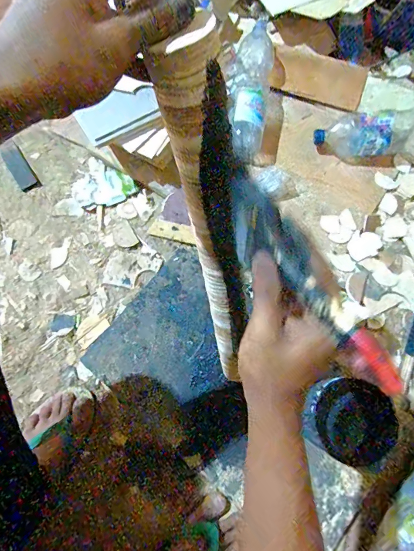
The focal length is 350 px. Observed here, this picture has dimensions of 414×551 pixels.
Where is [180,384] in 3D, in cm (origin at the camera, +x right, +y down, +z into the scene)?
(-4.6, 18.7, 59.1)

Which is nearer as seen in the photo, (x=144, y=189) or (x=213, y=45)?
(x=213, y=45)

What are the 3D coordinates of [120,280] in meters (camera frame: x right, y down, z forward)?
(-0.171, 0.011, 0.686)

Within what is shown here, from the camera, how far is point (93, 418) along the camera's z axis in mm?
582

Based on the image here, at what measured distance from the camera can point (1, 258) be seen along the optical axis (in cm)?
71.3

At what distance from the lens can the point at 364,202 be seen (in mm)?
723

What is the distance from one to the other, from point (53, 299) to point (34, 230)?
170mm

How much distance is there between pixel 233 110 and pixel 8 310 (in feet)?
1.980

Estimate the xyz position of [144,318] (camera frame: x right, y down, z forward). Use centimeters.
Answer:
(-11.7, 8.1, 65.2)

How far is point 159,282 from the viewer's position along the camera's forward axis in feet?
2.226

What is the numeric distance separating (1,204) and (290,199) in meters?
0.625

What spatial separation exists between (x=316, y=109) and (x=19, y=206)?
70.5 centimetres

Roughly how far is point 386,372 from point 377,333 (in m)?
0.068

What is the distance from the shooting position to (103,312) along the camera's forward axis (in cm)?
66.5

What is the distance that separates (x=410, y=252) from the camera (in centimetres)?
68.8

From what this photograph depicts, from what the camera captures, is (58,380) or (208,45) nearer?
(208,45)

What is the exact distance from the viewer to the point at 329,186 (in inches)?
28.97

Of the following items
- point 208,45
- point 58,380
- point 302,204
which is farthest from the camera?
point 302,204

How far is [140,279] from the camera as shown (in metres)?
0.683

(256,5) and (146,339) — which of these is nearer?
(146,339)

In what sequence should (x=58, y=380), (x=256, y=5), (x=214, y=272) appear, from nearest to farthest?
(x=214, y=272)
(x=58, y=380)
(x=256, y=5)

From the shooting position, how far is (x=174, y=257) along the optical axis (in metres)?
0.689

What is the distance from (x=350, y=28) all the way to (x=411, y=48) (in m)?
0.148
